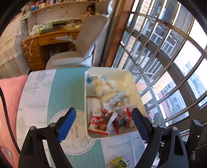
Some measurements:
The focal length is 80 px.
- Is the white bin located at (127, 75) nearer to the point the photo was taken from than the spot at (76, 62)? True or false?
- True.
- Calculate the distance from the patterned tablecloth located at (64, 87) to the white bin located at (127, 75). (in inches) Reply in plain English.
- About 13.7 inches.
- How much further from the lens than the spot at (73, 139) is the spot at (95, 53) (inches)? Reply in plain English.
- The gap is 28.7 inches.
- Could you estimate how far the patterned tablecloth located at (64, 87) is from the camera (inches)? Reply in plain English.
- I'd say 15.2 inches.
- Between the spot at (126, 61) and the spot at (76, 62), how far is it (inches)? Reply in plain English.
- Close to 17.7 inches.
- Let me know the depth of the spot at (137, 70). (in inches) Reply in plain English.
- 22.6 inches.
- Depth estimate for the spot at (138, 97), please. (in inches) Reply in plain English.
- It's about 13.0 inches away.
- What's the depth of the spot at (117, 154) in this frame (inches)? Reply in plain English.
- 9.6 inches from the camera.
